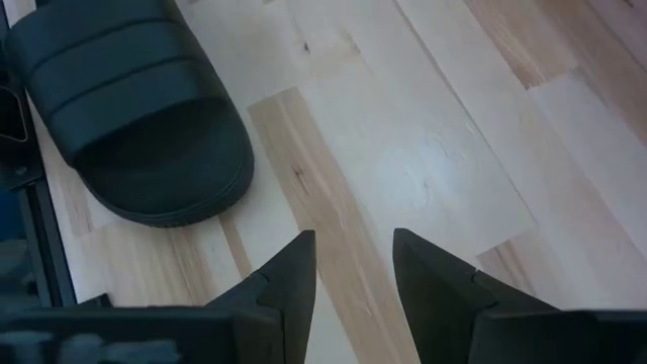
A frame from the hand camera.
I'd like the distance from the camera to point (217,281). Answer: 0.198 m
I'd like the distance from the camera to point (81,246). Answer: 0.207 m
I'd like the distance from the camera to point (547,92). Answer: 0.220 m
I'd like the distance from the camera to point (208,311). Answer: 0.035 m
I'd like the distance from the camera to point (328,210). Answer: 0.206 m
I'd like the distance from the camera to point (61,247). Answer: 0.207 m
